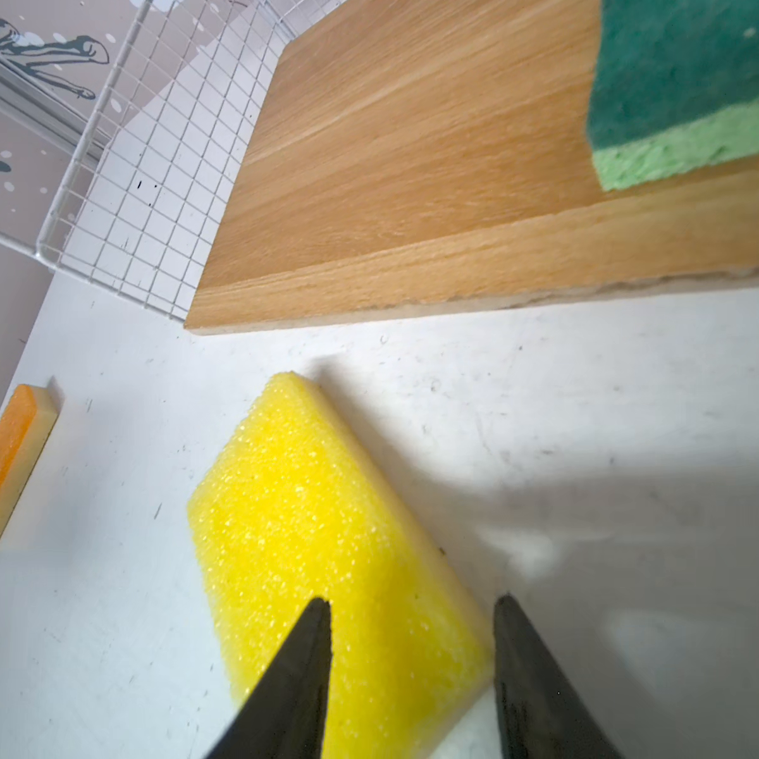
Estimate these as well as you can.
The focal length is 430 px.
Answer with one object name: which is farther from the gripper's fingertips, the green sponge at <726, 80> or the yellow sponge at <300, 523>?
the green sponge
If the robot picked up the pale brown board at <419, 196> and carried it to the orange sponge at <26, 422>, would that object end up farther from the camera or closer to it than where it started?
farther
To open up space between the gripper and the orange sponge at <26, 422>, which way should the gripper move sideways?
right
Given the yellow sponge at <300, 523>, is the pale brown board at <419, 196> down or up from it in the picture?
up
